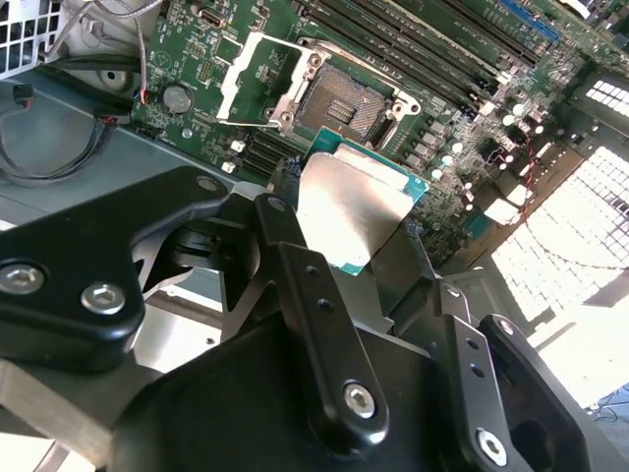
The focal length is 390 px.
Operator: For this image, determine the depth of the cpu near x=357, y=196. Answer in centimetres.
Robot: The cpu near x=357, y=196 sits 14.4 centimetres from the camera.
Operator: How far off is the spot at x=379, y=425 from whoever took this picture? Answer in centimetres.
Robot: The distance between the lens and the spot at x=379, y=425 is 6.0 centimetres.
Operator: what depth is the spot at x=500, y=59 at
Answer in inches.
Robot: The depth of the spot at x=500, y=59 is 10.6 inches.
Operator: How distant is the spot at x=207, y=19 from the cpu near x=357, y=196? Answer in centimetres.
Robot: Measured point to point, the cpu near x=357, y=196 and the spot at x=207, y=19 are 18.6 centimetres apart.
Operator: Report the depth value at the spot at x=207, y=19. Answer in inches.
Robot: In this image, the depth of the spot at x=207, y=19 is roughly 9.9 inches.
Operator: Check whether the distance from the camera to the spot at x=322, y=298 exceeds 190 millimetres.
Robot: no
